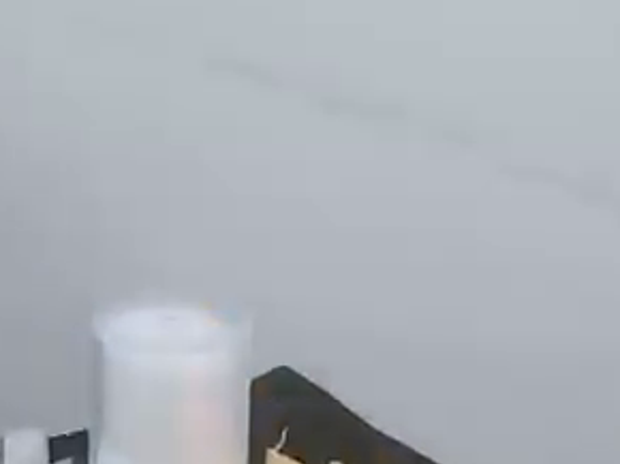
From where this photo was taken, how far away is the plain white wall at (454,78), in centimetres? The plain white wall at (454,78) lies at roughly 76.4 cm from the camera.
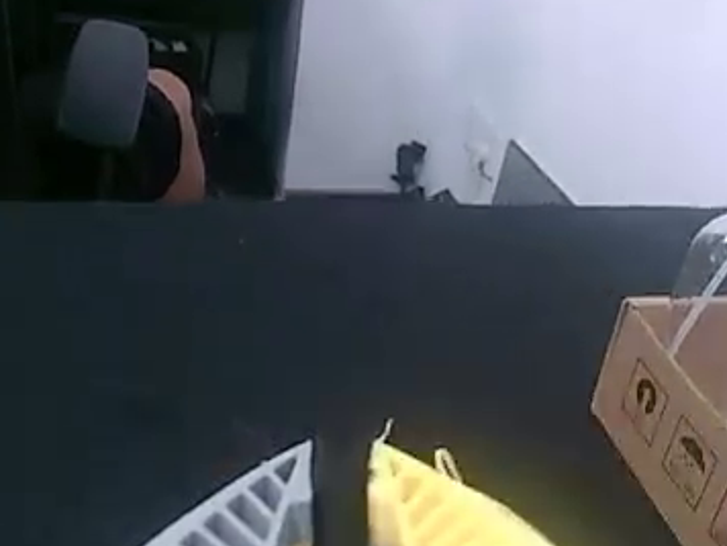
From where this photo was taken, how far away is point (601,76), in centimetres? Point (601,76) lies at roughly 141.2 cm from the camera.
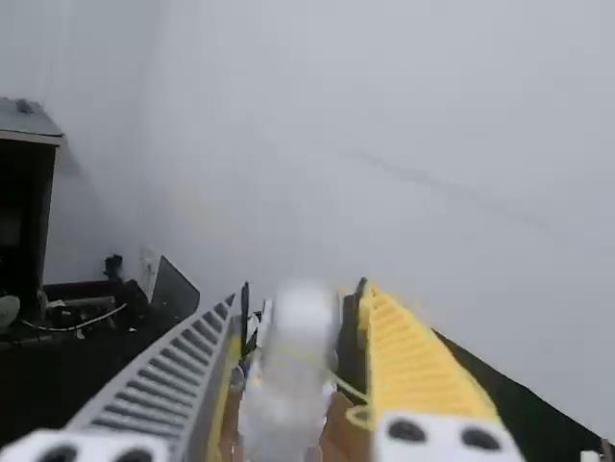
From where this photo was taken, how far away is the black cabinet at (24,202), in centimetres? The black cabinet at (24,202) lies at roughly 190.5 cm from the camera.
